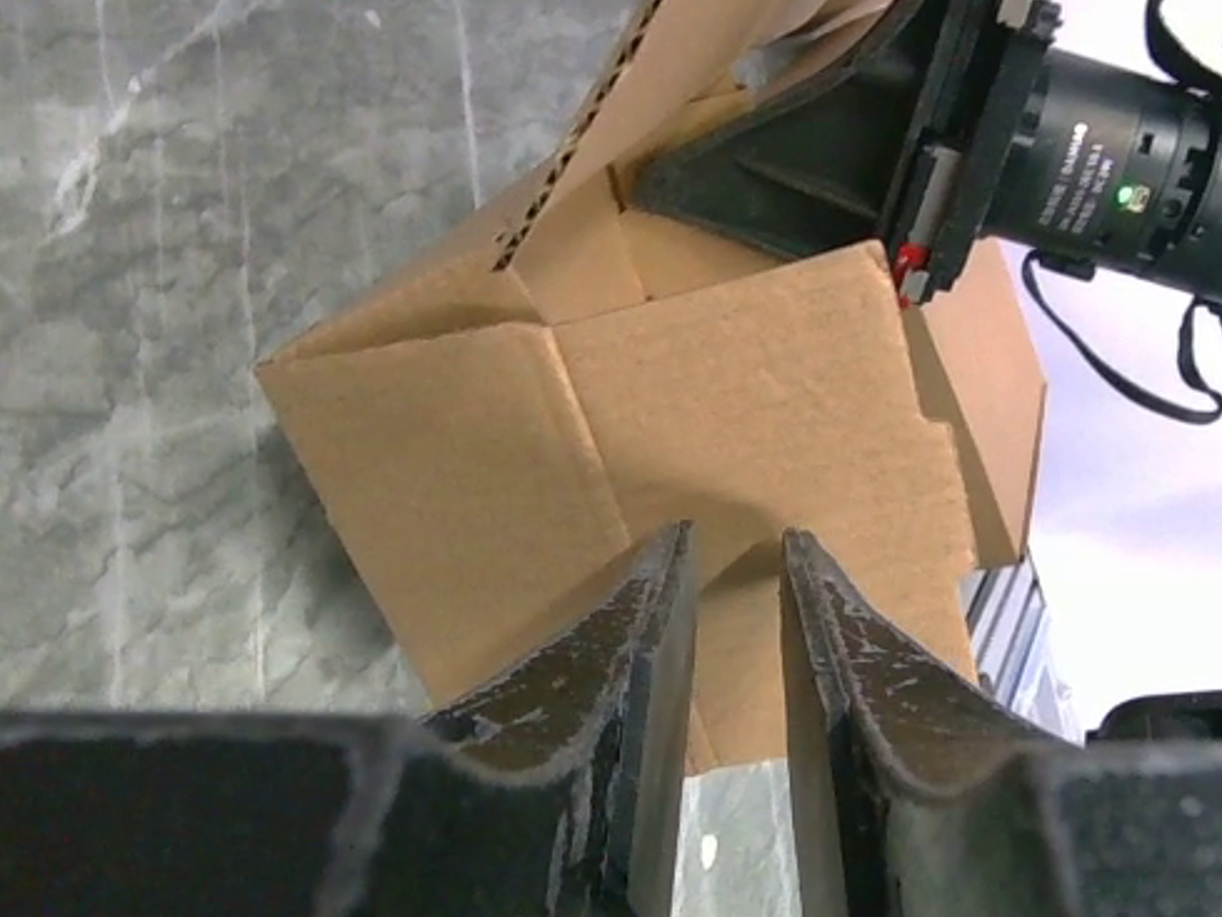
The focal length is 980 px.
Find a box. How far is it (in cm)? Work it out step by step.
Pixel: (591, 371)
Opposite edges: (270, 401), (882, 264)
Apparent size = √((882 - 270)² + (401 - 264)²) = 627 px
Physical size ≈ 9.9 cm
Depth = focal length × physical size / apparent size = 980 × 9.9 / 627 = 15.5 cm
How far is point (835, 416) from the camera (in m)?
0.15
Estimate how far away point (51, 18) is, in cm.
19.0
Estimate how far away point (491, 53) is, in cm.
30.7
